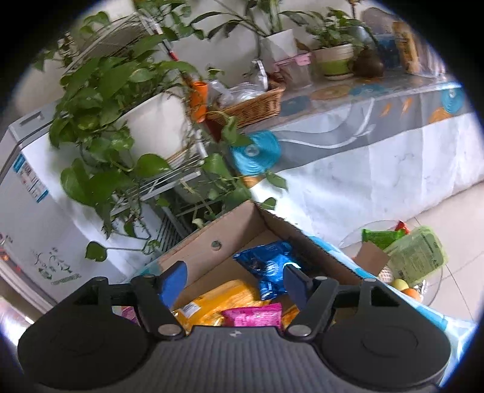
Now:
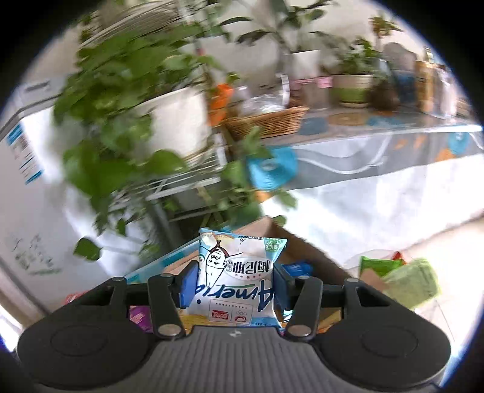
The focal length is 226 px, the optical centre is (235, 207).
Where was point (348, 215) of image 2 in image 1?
[344, 188]
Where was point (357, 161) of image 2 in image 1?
[342, 134]
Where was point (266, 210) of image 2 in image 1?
[257, 194]
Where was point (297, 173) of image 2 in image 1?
[281, 154]
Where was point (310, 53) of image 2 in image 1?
[284, 34]
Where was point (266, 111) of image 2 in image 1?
[244, 99]
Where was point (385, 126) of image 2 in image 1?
[369, 94]
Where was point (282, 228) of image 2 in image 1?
[267, 212]
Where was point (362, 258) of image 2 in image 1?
[364, 231]
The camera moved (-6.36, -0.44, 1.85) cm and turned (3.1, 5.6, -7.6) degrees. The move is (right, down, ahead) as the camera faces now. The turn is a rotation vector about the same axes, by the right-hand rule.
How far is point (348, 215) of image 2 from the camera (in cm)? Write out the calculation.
Match in image 1: (344, 188)
Lens distortion: too large to triangulate
Depth ≈ 50.9 cm
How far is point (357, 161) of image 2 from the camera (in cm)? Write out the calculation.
Match in image 1: (342, 134)
Lens distortion: too large to triangulate
Depth ≈ 43.2 cm
